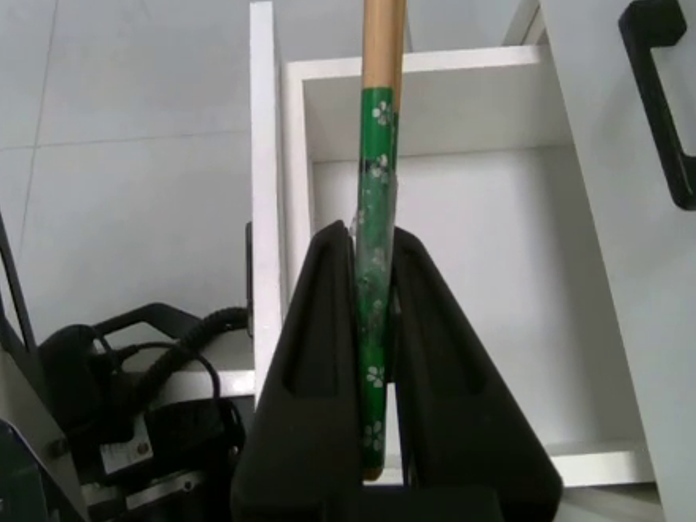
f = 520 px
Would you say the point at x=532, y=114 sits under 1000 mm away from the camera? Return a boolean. true
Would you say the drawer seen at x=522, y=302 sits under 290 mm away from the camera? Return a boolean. false
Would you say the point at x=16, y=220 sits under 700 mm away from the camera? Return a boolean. false
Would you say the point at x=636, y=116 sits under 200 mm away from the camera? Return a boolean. false
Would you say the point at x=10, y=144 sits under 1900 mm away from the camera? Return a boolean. true
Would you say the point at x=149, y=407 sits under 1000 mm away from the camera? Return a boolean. true
